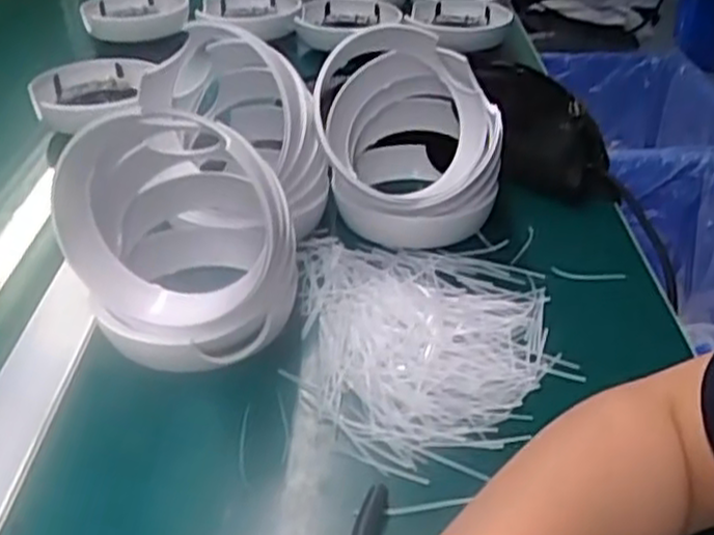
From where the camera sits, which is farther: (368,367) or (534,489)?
(368,367)

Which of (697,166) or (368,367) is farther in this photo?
(697,166)

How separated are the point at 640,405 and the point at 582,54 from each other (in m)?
1.118

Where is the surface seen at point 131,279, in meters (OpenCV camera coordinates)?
(-0.126, 0.007, 0.448)

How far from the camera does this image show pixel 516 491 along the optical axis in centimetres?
29.1

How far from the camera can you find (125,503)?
372 millimetres

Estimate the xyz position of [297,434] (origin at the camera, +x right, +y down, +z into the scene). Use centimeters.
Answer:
(-3.0, 8.4, 40.3)

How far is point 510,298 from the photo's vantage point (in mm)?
496

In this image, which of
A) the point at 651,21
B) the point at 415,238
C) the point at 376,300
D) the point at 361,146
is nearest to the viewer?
the point at 376,300

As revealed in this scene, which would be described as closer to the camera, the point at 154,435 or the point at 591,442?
the point at 591,442

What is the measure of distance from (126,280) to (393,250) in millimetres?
182

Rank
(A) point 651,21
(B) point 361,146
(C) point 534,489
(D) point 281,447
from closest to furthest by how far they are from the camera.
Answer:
(C) point 534,489 < (D) point 281,447 < (B) point 361,146 < (A) point 651,21

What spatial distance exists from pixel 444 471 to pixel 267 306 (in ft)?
0.429

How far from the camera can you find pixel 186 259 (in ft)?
1.721

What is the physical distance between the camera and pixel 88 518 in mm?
364

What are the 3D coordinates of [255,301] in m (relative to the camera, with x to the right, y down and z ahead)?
(-0.055, 0.018, 0.433)

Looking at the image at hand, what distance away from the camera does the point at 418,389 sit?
42.3cm

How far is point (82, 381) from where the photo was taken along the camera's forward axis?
0.424 metres

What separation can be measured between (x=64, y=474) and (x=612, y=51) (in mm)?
1209

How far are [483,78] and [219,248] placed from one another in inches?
9.00

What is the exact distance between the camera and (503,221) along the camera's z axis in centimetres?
55.9

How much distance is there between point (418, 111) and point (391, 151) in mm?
38

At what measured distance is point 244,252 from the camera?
530 mm
